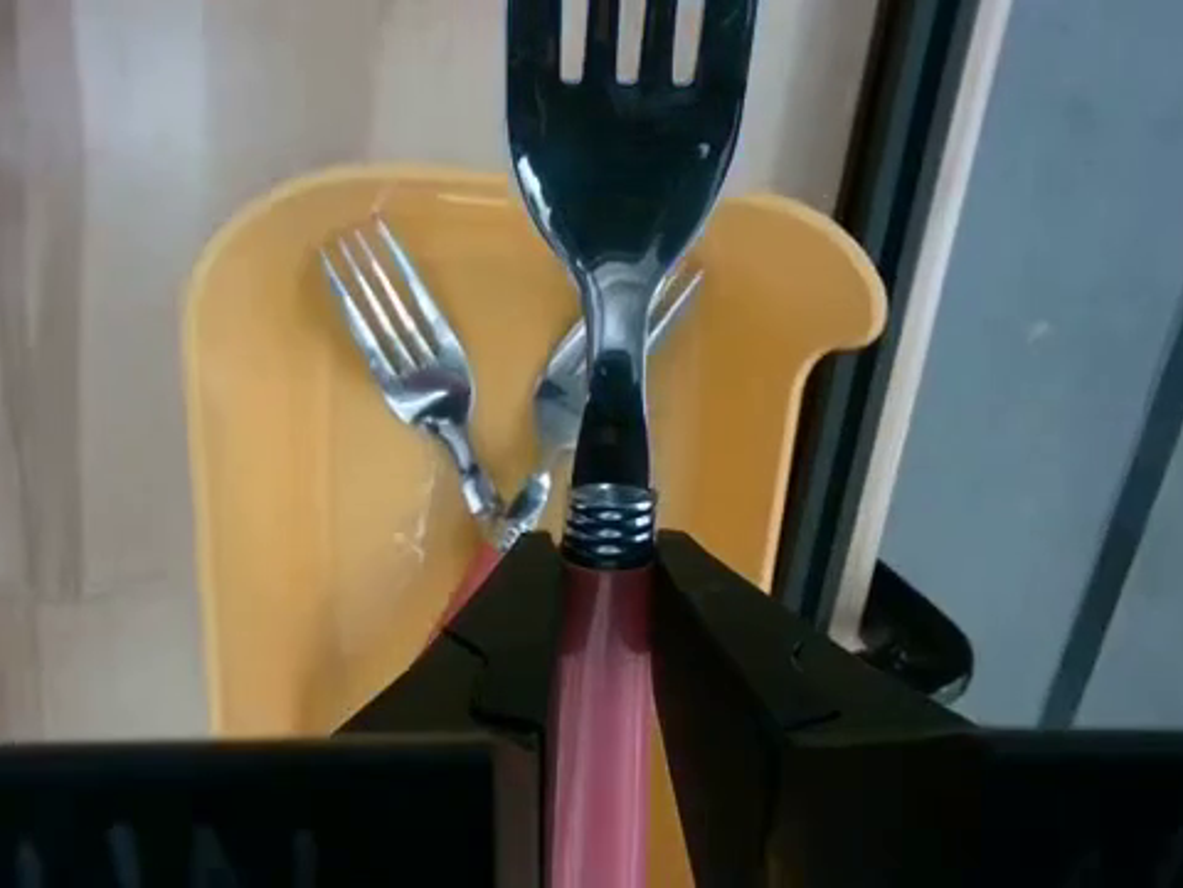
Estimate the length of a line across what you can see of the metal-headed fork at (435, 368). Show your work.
Real size ≈ 2.6 cm
Opposite edges: (384, 397), (465, 353)
Size in the image = √((465 − 384)² + (397 − 353)²) = 92 px
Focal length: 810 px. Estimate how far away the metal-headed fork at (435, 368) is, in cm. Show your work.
Distance from the camera = focal length × real size ÷ size in the image = 810 × 2.6 ÷ 92 = 22.9 cm
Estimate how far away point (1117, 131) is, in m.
1.17
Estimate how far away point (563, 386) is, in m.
0.24
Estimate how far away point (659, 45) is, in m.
0.10
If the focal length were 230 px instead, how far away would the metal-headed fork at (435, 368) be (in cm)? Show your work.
Distance from the camera = focal length × real size ÷ size in the image = 230 × 2.6 ÷ 92 = 6.5 cm
